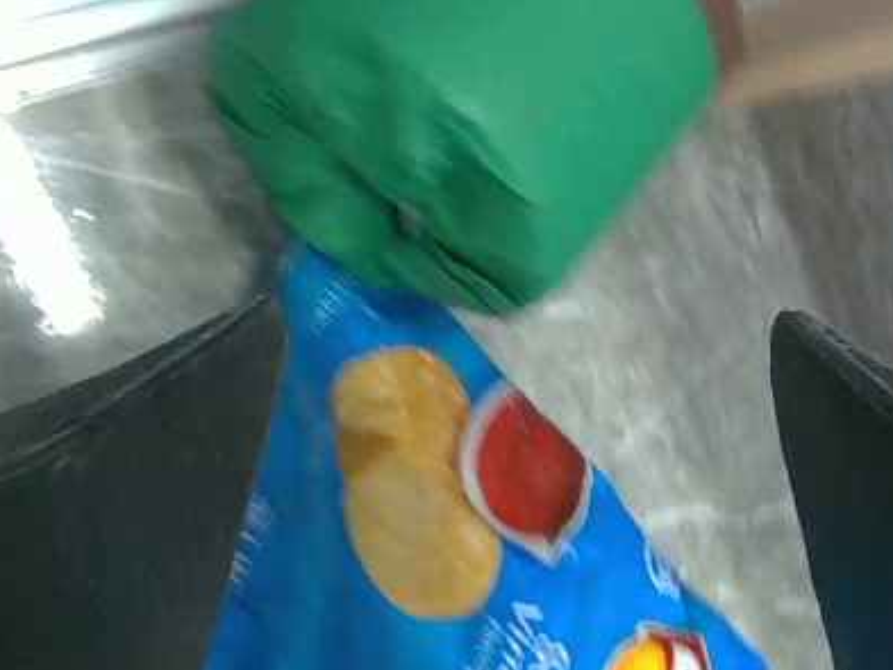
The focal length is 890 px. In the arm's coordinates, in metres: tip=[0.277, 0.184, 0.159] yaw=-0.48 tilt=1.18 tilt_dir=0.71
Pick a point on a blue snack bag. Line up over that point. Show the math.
Blue snack bag: at (453, 596)
Where the gripper would land: (205, 335)
Offset right in the image ~ 0.060 m
Offset up in the image ~ -0.074 m
Image right, in the arm's axes = (cos(yaw), sin(yaw)) = (cos(-0.48), sin(-0.48)) = (0.887, -0.462)
Image up, in the arm's axes = (-sin(yaw), cos(yaw)) = (0.462, 0.887)
Move = offset right * image right + offset up * image up = 0.060 * (0.887, -0.462) + (-0.074) * (0.462, 0.887) = (0.019, -0.093) m
New position = tip + move = (0.277, 0.184) + (0.019, -0.093) = (0.296, 0.091) m
Length of the move = sqrt(0.019**2 + (-0.093)**2) = 0.095 m
Lined up before the move (within 0.02 m)? 0.095 >= 0.02, so no
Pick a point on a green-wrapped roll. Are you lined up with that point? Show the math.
Green-wrapped roll: at (448, 96)
Where the gripper would land: (205, 335)
Offset right in the image ~ 0.013 m
Offset up in the image ~ 0.052 m
Image right, in the arm's axes = (cos(yaw), sin(yaw)) = (cos(-0.48), sin(-0.48)) = (0.887, -0.462)
Image up, in the arm's axes = (-sin(yaw), cos(yaw)) = (0.462, 0.887)
Move = offset right * image right + offset up * image up = 0.013 * (0.887, -0.462) + 0.052 * (0.462, 0.887) = (0.036, 0.040) m
New position = tip + move = (0.277, 0.184) + (0.036, 0.040) = (0.313, 0.224) m
Length of the move = sqrt(0.036**2 + 0.040**2) = 0.054 m
Lined up (within 0.02 m)? 0.054 >= 0.02, so no
